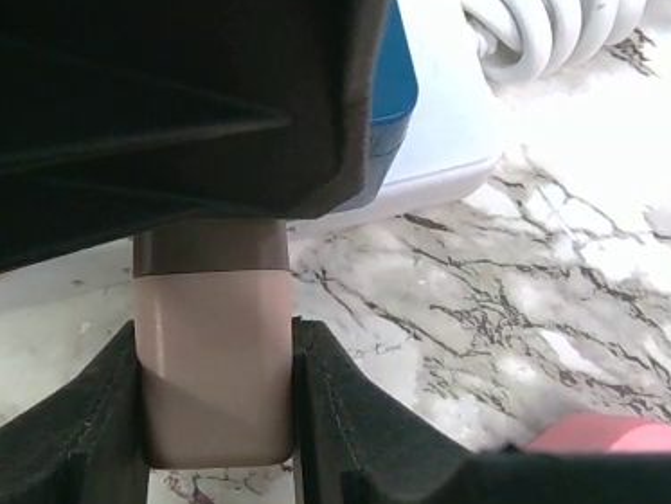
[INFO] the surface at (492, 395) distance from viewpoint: 18.8 centimeters
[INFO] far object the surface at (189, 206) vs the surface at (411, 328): the surface at (411, 328)
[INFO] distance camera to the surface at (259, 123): 7.6 centimeters
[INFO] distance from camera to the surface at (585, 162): 20.0 centimeters
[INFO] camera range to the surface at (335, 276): 19.2 centimeters
